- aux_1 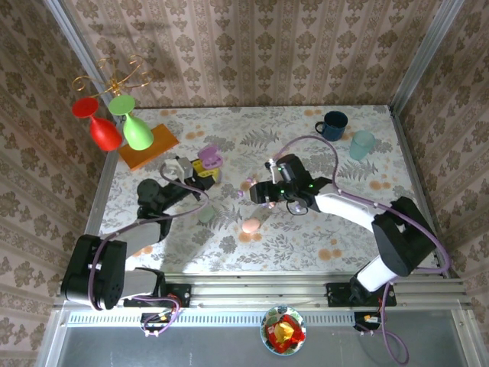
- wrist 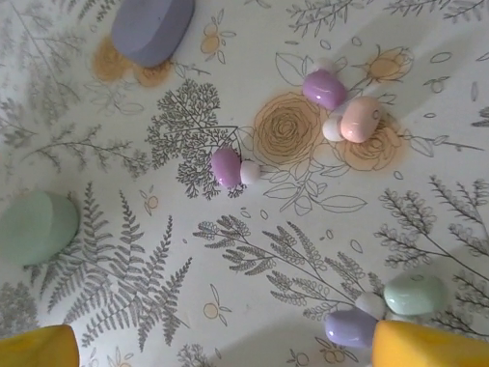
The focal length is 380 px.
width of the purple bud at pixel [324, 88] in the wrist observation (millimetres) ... 21
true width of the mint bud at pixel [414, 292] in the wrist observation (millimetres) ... 16
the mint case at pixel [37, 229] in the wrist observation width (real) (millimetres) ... 50
